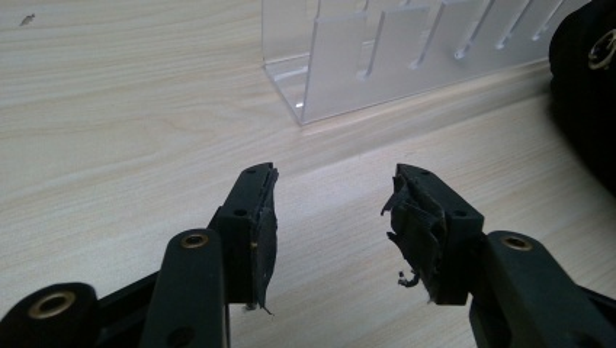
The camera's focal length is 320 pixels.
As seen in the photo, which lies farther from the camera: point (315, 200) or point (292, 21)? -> point (292, 21)
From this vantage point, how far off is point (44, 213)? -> 153 mm
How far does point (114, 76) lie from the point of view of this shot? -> 212 mm
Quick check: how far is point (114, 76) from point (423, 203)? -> 218 mm
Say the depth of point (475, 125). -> 222 mm
